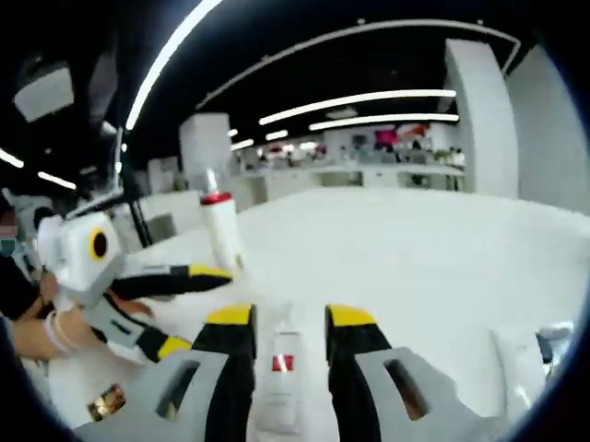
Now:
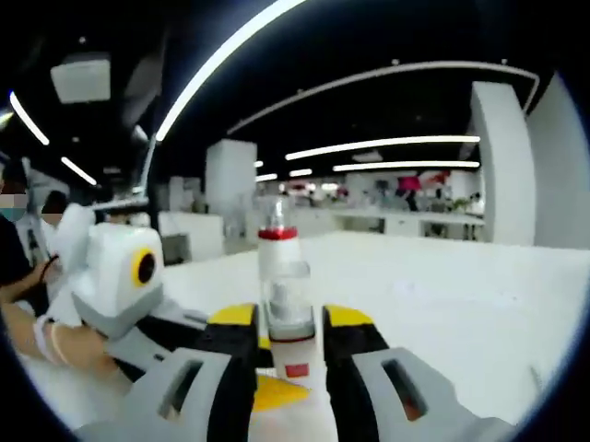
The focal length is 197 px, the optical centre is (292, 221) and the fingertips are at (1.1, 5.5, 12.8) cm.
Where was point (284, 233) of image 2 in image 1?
[219, 197]
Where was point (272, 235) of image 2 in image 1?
[210, 200]
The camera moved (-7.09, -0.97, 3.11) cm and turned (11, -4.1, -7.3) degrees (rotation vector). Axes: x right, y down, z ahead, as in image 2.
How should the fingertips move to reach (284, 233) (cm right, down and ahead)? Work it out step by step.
Same point in image 1: (219, 197)
Lens distortion: too large to triangulate
Depth ≈ 21.0 cm
Right of the camera = (x − centre x) × depth ÷ focal length = (284 − 292) × 21.0 ÷ 197 = -0.9 cm
Down from the camera = (y − centre y) × depth ÷ focal length = (233 − 221) × 21.0 ÷ 197 = 1.3 cm
Offset = (right, down, depth) − fingertips = (-0.9, 1.3, 21.0) − (1.1, 5.5, 12.8) = (-2.0, -4.2, 8.2) cm
Between the fingers? no
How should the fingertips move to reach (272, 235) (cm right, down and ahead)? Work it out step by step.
Same point in image 1: (210, 200)
Lens distortion: too large to triangulate
Depth ≈ 20.9 cm
Right of the camera = (x − centre x) × depth ÷ focal length = (272 − 292) × 20.9 ÷ 197 = -2.1 cm
Down from the camera = (y − centre y) × depth ÷ focal length = (235 − 221) × 20.9 ÷ 197 = 1.5 cm
Offset = (right, down, depth) − fingertips = (-2.1, 1.5, 20.9) − (1.1, 5.5, 12.8) = (-3.2, -4.0, 8.1) cm
Between the fingers? no
